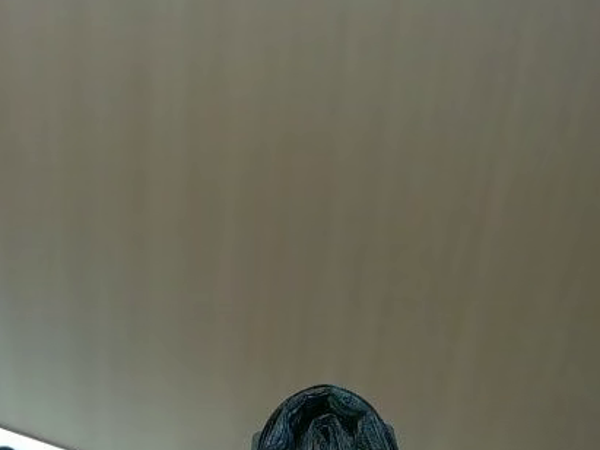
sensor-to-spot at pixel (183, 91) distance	47.9 cm
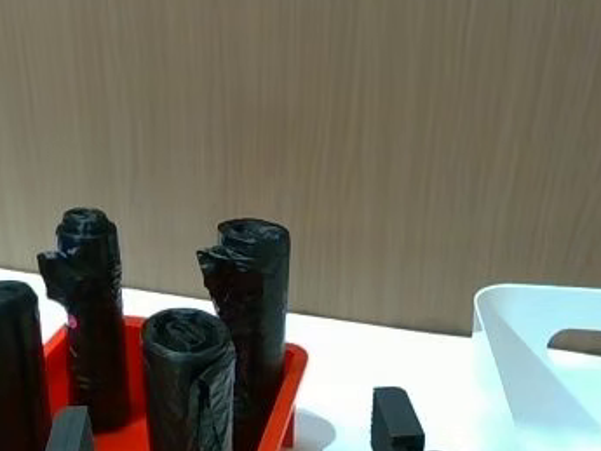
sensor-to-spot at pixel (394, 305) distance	63.7 cm
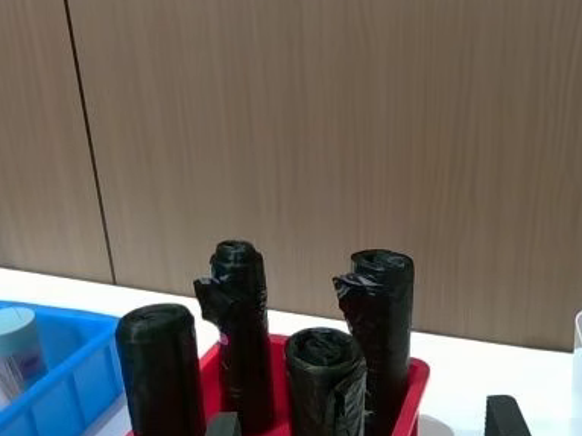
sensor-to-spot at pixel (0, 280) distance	81.9 cm
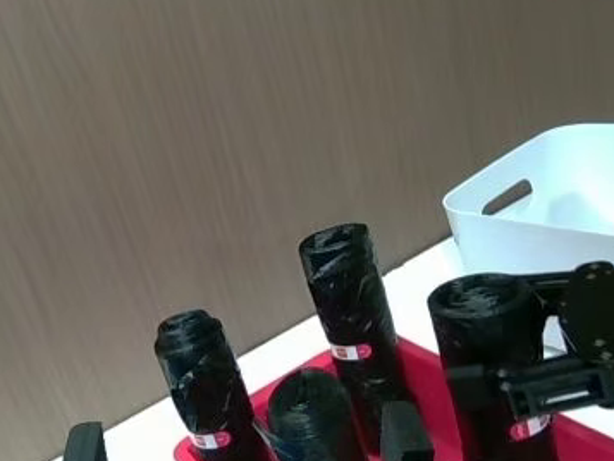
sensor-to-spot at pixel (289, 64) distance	61.5 cm
